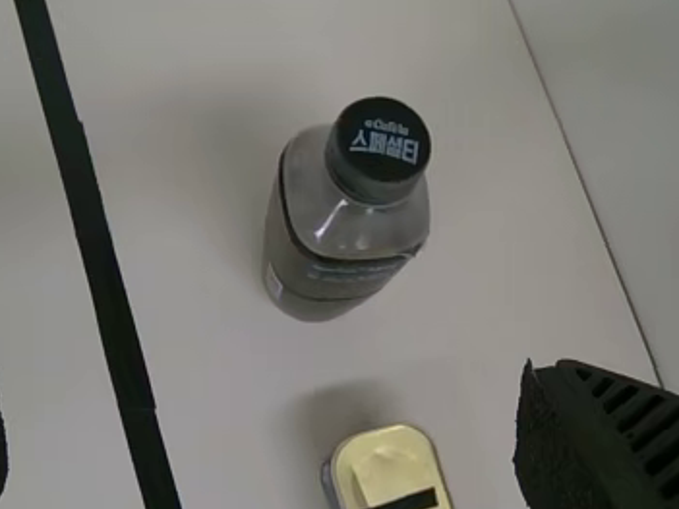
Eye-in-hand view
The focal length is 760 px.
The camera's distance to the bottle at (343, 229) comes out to 0.325 meters.
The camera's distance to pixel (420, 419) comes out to 0.436 meters.
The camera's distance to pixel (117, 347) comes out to 0.415 meters.
